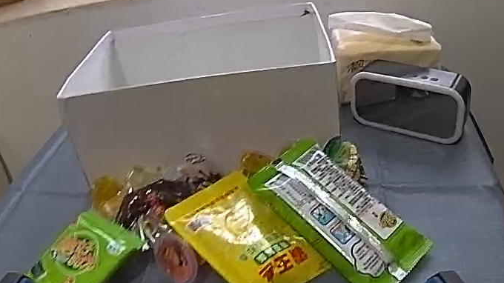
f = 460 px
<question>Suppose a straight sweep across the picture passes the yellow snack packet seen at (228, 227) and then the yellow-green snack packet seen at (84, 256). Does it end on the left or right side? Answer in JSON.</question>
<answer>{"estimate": "left"}</answer>
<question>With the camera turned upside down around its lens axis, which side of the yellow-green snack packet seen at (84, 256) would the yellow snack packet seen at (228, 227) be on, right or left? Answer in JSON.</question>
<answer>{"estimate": "left"}</answer>
